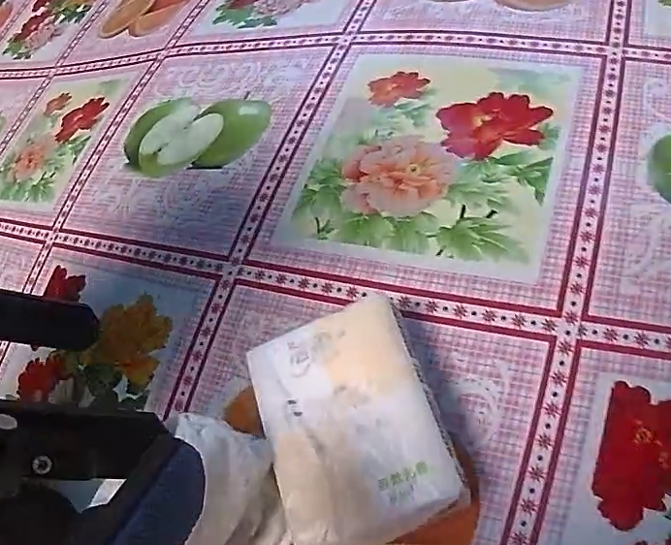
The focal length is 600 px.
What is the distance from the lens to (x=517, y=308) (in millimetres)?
173

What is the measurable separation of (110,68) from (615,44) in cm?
29.1

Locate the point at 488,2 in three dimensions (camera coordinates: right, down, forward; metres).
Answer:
(0.065, -0.123, 0.245)

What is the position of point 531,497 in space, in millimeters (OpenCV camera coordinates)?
(51, 61, 146)

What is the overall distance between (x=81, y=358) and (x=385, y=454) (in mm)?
145

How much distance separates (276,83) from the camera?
26.4 centimetres

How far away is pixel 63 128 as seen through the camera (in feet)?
1.077

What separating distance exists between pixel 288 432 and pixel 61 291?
152 mm

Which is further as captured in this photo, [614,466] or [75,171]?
[75,171]

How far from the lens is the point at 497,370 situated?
0.167 metres

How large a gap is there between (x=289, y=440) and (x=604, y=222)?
117 mm

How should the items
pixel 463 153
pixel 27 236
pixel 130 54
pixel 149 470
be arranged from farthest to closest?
pixel 130 54 > pixel 27 236 > pixel 463 153 > pixel 149 470

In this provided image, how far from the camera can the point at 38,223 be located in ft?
0.946

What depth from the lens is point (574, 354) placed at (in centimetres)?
16.0

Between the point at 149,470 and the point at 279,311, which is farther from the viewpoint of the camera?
the point at 279,311

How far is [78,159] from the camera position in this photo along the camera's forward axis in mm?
301

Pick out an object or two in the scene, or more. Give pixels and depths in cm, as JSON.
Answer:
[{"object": "wrapped tissue pack", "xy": [356, 437], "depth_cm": 15.3}, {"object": "fruit-print tablecloth", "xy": [619, 304], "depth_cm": 16.1}]

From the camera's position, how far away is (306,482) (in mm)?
151
